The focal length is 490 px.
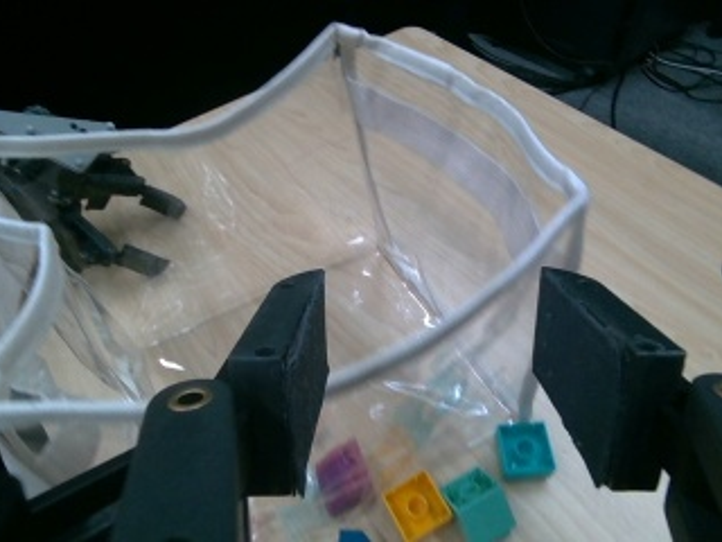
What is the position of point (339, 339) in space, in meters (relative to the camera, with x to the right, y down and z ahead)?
(-0.016, 0.055, 0.394)

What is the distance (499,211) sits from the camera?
0.263 metres

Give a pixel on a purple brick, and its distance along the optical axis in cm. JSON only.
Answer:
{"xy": [344, 475], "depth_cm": 29.8}

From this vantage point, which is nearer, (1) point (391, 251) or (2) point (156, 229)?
(1) point (391, 251)

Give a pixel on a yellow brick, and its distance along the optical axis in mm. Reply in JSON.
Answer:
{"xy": [418, 504], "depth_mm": 296}

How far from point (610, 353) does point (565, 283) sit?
0.83 inches

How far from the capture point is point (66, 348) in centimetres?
41.5

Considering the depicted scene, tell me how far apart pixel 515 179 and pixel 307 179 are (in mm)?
301

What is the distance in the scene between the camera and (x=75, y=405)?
0.142m

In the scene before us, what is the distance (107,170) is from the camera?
45.5cm

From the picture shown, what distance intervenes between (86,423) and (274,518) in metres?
0.215

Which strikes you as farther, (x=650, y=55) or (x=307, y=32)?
(x=650, y=55)

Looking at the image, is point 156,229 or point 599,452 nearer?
point 599,452

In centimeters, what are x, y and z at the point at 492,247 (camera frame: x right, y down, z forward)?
(12.0, -2.1, 43.8)

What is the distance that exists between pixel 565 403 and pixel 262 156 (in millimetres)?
508

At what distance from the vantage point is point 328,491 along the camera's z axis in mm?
304

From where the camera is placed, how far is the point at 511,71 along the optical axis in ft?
5.596

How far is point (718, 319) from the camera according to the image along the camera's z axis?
1.218 ft

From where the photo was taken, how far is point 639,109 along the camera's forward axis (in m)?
1.576
